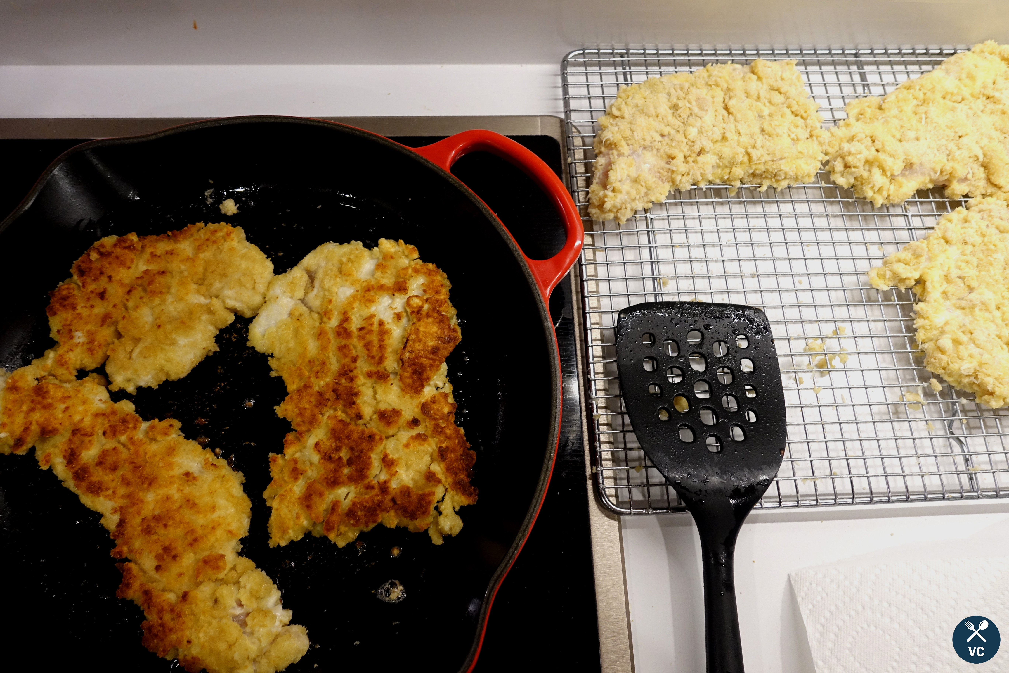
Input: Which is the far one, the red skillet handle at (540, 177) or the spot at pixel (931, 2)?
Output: spot at pixel (931, 2)
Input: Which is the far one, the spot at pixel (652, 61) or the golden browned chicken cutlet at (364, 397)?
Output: spot at pixel (652, 61)
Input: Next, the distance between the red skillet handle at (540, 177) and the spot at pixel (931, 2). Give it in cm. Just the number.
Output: 26.4
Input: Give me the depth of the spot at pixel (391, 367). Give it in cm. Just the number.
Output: 35.1
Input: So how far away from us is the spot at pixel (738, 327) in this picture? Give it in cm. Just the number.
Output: 34.6
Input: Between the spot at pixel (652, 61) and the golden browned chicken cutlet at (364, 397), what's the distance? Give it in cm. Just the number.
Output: 26.7
